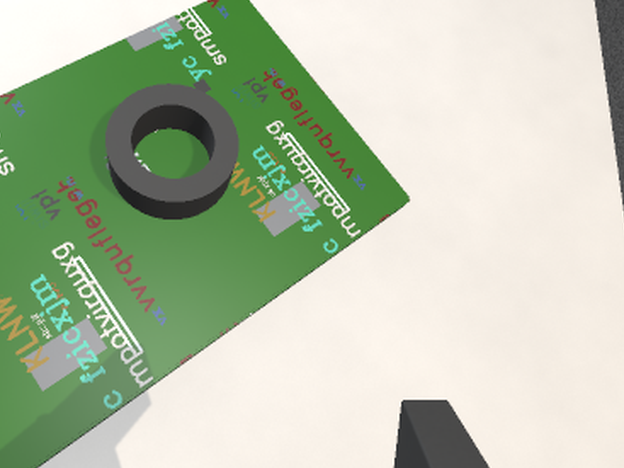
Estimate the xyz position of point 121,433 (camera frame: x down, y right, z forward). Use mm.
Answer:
(73, -70, 193)

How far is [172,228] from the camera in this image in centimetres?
21.2

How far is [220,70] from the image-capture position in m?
0.242

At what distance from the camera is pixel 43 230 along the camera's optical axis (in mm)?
197

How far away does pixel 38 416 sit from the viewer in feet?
0.580

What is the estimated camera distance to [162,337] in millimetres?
197

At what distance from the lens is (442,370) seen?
23.7 centimetres

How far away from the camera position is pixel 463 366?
240mm

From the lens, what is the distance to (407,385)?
0.230 meters

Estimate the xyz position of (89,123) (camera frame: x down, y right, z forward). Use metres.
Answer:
(-0.046, -0.093, 0.216)
